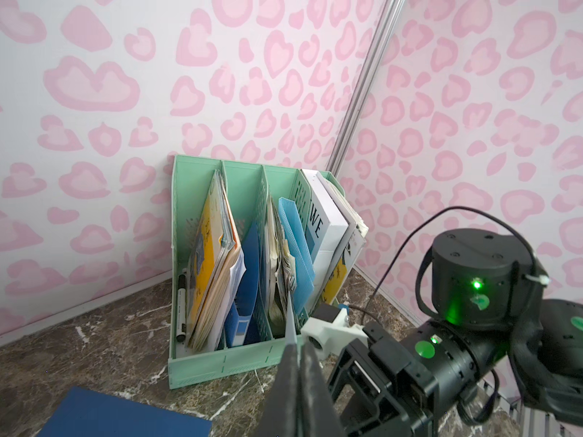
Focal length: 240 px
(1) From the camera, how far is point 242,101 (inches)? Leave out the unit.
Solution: 19.2
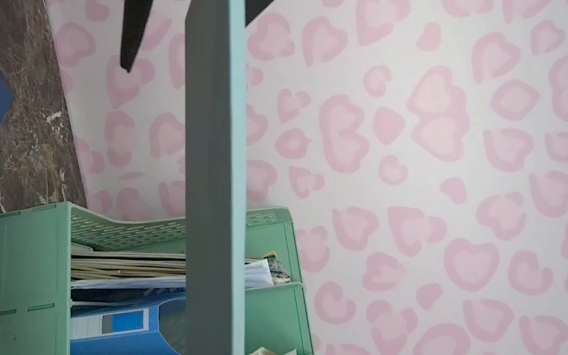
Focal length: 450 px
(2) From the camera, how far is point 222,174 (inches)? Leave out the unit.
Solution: 3.6
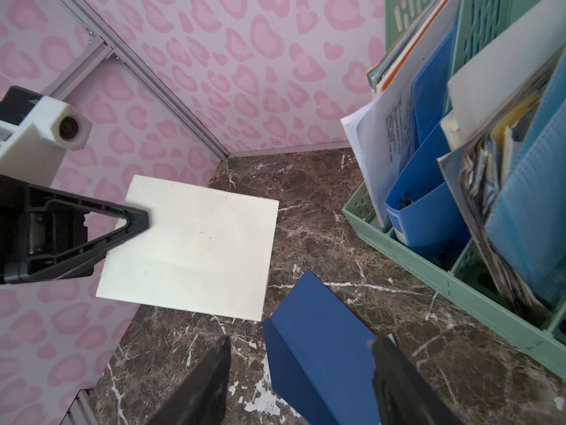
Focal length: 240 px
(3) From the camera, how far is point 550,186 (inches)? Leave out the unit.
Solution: 5.0
